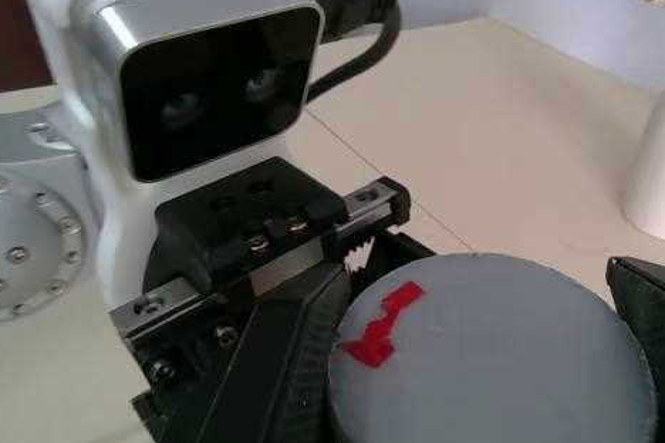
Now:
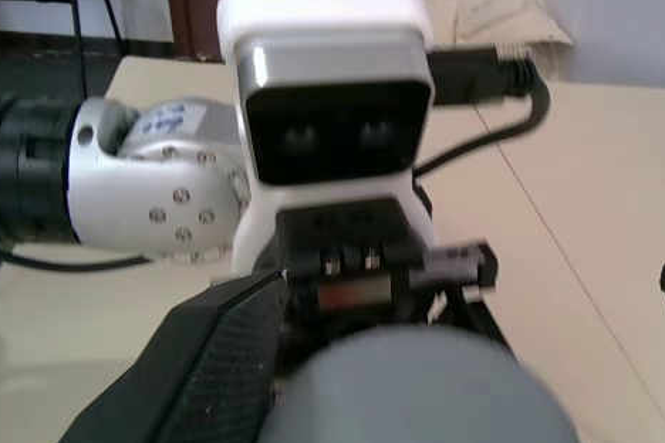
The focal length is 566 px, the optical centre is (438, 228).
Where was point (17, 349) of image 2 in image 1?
out of view
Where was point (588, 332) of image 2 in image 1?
hidden
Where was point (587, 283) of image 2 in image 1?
[445, 221]
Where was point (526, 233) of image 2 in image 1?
hidden
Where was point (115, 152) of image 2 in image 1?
out of view
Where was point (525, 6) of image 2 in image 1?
out of view
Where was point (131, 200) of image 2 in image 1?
out of view
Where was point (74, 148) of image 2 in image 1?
out of view
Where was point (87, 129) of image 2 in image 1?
out of view
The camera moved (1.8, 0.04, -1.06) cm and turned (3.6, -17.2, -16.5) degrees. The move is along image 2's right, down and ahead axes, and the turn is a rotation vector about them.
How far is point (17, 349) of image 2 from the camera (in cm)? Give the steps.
Same point in image 1: out of view, so can't triangulate
Estimated depth ≈ 31.9 cm
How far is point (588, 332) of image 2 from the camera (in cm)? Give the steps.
Same point in image 1: hidden, so can't triangulate
Estimated depth ≈ 39.5 cm
